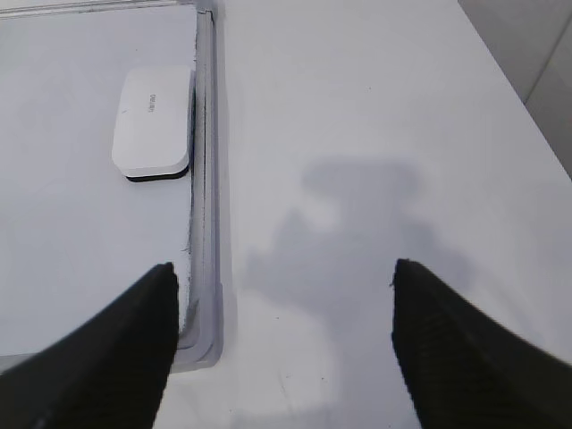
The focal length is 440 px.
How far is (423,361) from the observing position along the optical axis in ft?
0.326

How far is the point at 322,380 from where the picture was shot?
0.958 ft

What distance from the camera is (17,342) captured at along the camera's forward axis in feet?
0.997

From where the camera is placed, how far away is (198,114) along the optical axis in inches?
16.71

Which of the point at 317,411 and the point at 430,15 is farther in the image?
the point at 430,15

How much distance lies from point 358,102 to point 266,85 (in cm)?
10.0

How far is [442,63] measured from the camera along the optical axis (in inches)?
18.91

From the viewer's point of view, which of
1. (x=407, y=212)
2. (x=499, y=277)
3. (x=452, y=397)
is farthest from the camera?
(x=407, y=212)

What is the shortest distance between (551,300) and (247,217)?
23.7 cm

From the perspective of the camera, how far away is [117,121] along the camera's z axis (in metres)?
0.379

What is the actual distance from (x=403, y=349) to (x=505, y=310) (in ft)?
0.798

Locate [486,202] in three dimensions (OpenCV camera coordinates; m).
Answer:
(0.167, 0.004, 0.371)

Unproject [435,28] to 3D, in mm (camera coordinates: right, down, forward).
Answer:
(173, -200, 519)

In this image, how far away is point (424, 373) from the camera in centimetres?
9.8

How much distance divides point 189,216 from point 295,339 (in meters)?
0.129

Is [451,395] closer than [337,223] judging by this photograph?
Yes

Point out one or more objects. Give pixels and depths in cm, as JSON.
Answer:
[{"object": "bare table", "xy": [376, 135], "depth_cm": 42.1}, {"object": "blackboard", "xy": [204, 344], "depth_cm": 28.9}, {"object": "eraser", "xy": [154, 123], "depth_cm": 37.6}]

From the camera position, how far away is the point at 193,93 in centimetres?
44.2
